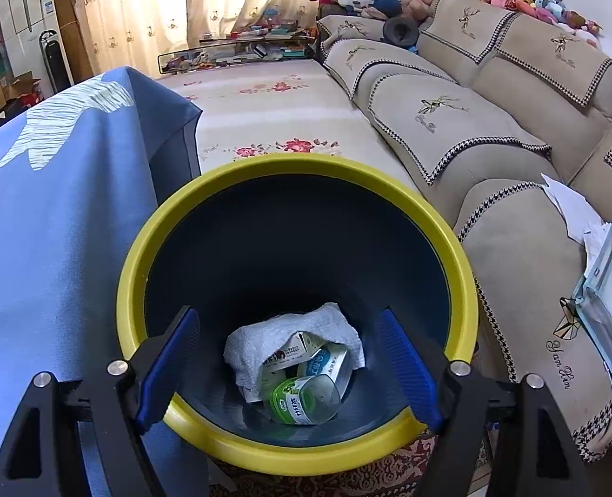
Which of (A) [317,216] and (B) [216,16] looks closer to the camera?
(A) [317,216]

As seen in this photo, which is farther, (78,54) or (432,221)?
(78,54)

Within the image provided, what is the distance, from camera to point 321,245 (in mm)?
279

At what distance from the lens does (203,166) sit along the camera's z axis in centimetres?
99.4

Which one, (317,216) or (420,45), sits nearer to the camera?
(317,216)

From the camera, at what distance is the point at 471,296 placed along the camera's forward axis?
16.0 centimetres

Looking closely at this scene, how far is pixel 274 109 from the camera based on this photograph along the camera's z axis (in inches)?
50.97

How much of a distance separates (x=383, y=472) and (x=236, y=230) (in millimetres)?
749

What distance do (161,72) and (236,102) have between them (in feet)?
3.897

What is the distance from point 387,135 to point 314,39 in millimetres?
1497

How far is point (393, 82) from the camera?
96.8 cm

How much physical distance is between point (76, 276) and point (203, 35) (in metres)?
2.741

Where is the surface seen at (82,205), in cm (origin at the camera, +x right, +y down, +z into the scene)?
(-14.5, -2.7, 14.4)

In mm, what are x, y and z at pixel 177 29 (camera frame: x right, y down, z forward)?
(-1108, -1942, 1793)

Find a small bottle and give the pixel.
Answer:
(302, 402)

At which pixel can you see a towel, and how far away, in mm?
(291, 333), 264 mm

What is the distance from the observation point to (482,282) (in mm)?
590

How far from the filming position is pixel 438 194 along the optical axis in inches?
30.44

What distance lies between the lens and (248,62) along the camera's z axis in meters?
1.851

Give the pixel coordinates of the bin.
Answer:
(437, 241)
